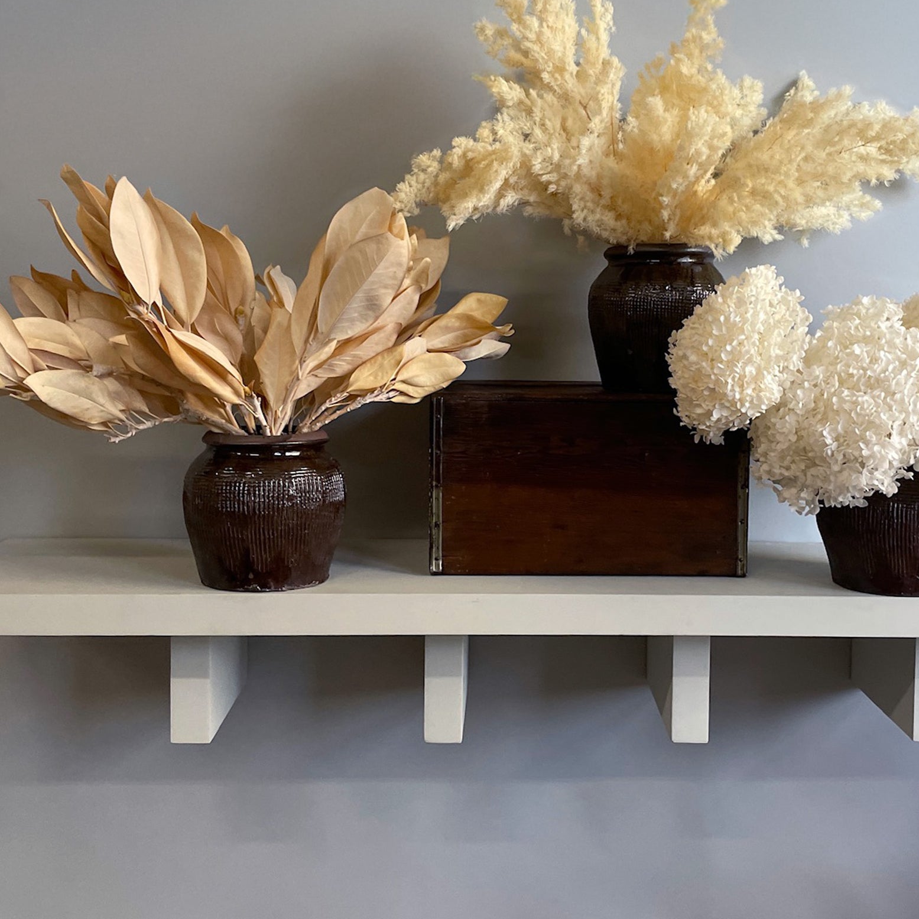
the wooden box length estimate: 0.4m
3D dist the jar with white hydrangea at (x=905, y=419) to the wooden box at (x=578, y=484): 0.4m
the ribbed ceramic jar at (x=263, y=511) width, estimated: 0.2m
